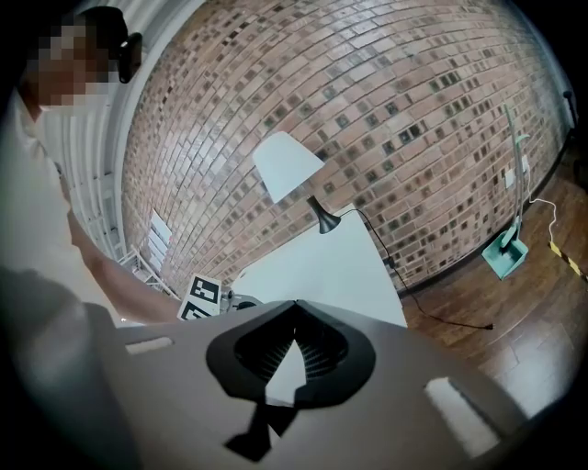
Which has the larger depth value, the point at 246,184 or the point at 281,264? The point at 246,184
Which has the larger depth value, the point at 355,245 or the point at 335,121? The point at 335,121
Which has the larger depth value, the point at 229,231 or the point at 281,260? The point at 229,231
How far off is the point at 310,106 from the point at 281,260? 62.7 cm
Using depth, how far is the point at 246,184 from the point at 355,245? 55.2 cm
Range to the point at 310,106? 41.6 cm
How far is the point at 335,121 to the point at 229,231? 77.7 cm
